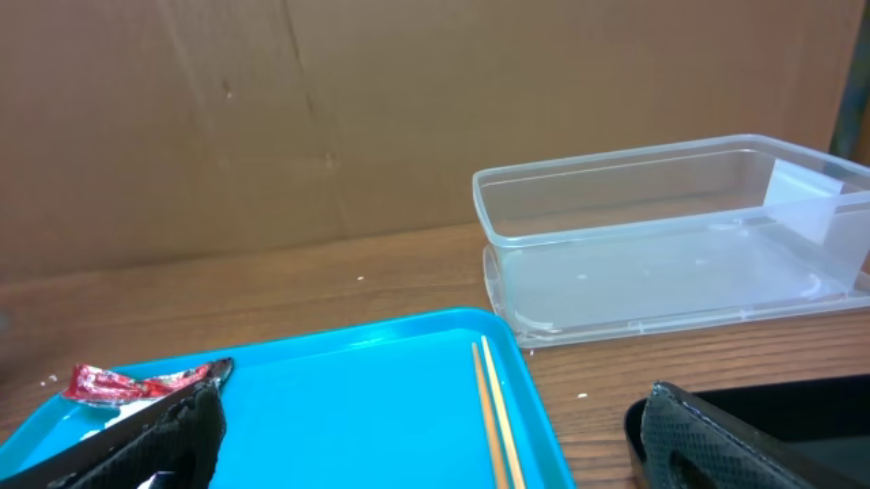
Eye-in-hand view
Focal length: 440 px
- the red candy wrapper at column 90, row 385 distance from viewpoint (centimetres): 37
